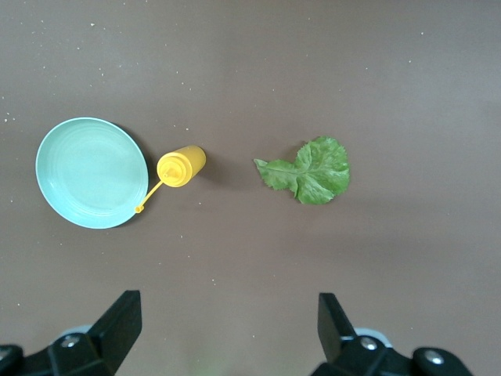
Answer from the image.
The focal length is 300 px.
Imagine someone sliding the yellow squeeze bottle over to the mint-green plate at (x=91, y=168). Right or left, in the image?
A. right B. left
B.
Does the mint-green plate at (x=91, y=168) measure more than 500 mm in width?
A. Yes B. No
B.
